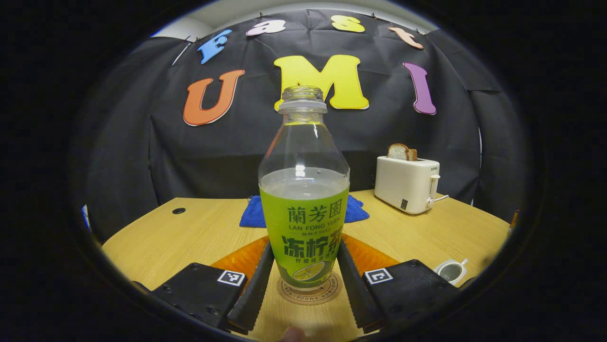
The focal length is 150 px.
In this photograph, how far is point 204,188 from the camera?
20.07 inches

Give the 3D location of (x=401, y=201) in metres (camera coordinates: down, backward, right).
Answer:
(0.081, -0.342, 0.266)

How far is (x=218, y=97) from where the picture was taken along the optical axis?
1.476 feet

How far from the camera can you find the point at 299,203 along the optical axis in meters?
0.077

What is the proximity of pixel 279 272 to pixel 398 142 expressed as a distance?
615 mm

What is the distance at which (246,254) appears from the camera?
98 mm

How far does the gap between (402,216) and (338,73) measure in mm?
574

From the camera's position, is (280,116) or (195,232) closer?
(195,232)

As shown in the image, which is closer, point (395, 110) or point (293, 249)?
point (293, 249)

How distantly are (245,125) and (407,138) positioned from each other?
2.095 ft

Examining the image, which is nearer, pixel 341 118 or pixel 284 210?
pixel 284 210

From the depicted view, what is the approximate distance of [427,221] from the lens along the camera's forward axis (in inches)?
10.65

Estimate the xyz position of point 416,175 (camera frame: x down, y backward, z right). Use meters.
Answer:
(0.001, -0.293, 0.276)

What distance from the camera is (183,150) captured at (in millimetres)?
468

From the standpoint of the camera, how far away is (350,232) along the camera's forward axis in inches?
11.44

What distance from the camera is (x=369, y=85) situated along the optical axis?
0.446m

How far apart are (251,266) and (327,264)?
6.0cm

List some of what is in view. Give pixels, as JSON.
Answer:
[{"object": "white teapot", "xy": [450, 272]}, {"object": "round cork coaster", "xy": [308, 295]}, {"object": "clear bottle", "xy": [303, 213]}]
